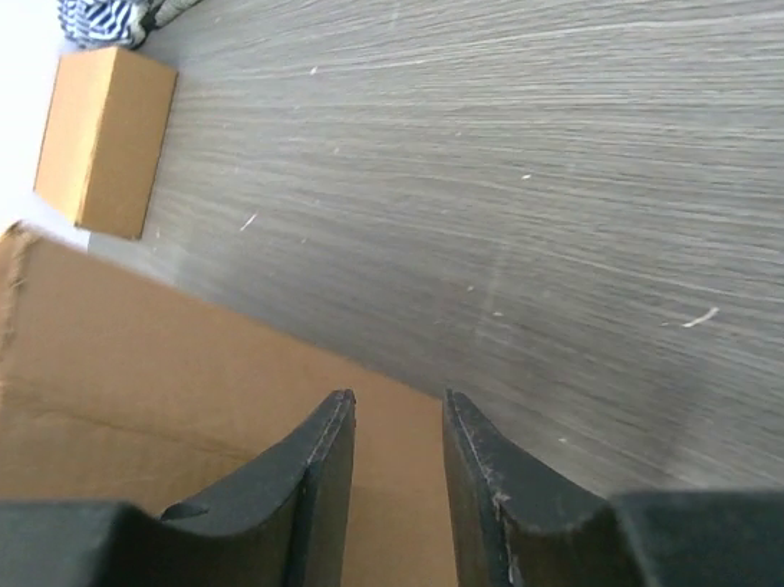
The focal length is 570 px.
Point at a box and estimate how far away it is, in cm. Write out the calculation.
Position in the image: (114, 94)
Edge pixels: (83, 227), (122, 49)
Size in pixels = √((122 - 83)² + (227 - 49)²) = 182 px
True size ≈ 17.9 cm
Depth = focal length × true size / size in pixels = 570 × 17.9 / 182 = 56.1 cm
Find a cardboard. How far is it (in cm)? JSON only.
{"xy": [101, 385], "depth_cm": 14.2}
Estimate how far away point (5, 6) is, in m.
0.677
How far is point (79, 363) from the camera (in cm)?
14.0
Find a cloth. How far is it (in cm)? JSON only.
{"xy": [101, 12], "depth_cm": 63.0}
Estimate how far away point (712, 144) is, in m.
0.202
